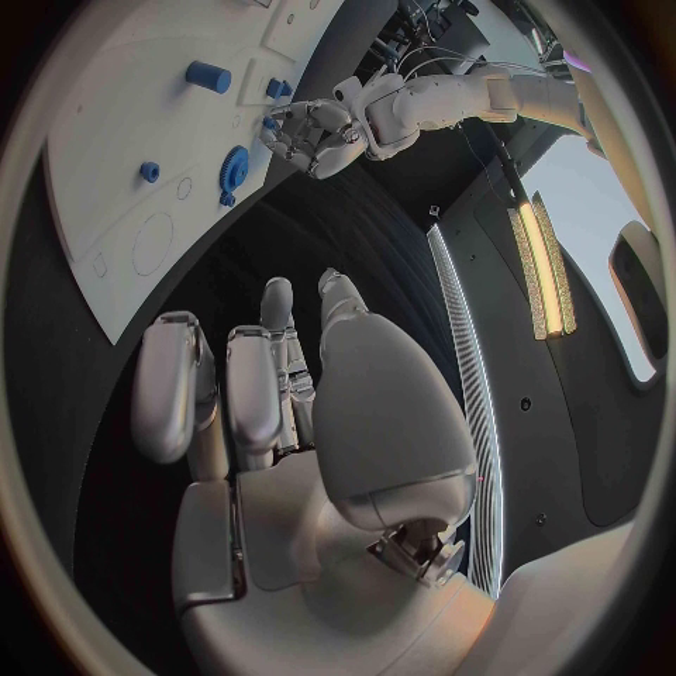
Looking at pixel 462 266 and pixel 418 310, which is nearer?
pixel 418 310

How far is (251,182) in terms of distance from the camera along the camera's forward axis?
1.052ft

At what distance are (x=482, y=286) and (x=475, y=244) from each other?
62.1 centimetres

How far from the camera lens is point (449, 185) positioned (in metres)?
2.52

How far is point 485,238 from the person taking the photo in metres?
1.91

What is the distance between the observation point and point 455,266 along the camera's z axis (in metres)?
2.27

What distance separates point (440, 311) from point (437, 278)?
2.318ft

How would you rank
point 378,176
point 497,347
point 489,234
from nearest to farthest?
point 497,347
point 489,234
point 378,176

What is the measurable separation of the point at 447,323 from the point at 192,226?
7.815 feet

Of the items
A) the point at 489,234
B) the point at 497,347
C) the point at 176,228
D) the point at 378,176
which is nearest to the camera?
the point at 176,228

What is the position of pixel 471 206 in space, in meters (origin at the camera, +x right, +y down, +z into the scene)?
(2.207, -1.682, 2.273)

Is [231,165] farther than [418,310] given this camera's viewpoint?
No

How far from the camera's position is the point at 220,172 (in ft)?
0.67

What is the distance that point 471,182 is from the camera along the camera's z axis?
2.42 meters

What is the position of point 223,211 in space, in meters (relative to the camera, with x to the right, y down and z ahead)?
(-0.195, -0.180, 0.277)

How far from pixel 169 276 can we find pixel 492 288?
2.53m

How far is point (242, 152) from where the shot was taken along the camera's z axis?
21.3 centimetres

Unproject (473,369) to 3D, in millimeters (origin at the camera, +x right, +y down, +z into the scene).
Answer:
(1425, 257, 1596)

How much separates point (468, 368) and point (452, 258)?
1434 mm

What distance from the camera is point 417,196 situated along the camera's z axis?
8.930 ft

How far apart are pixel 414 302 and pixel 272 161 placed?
58.37 inches

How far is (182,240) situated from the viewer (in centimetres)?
20.2

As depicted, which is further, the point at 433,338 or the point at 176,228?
the point at 433,338
